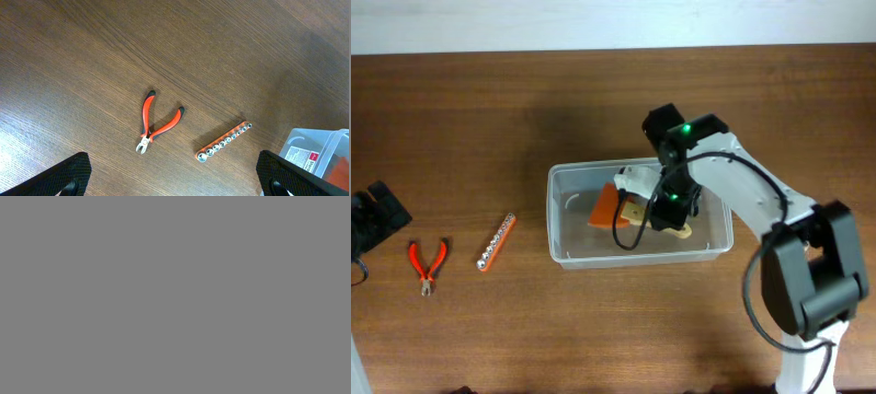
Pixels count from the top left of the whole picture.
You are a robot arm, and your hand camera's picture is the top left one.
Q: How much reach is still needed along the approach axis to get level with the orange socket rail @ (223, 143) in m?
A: 0.185
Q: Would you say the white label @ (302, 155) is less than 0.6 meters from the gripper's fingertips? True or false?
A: True
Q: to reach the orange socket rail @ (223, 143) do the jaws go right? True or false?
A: True
